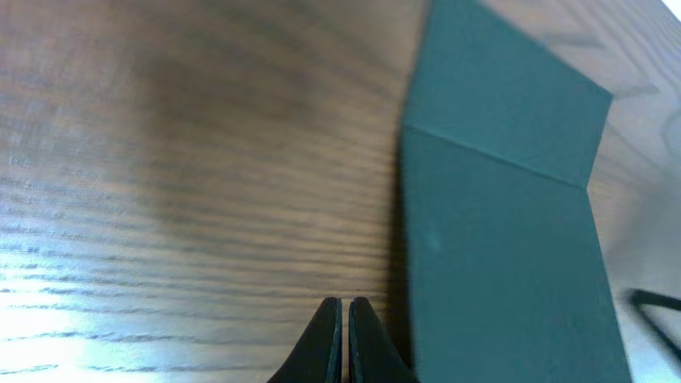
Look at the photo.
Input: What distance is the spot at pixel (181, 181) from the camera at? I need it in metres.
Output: Depth: 0.135 m.
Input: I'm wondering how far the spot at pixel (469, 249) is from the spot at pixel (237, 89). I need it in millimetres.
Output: 135 mm or so.
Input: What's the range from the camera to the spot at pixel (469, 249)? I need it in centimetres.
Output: Around 17.9 cm.
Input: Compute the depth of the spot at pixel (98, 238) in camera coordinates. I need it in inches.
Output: Looks like 4.9 in.
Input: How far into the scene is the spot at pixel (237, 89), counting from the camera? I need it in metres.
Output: It's about 0.139 m away.
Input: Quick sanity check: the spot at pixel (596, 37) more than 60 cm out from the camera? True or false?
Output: False.
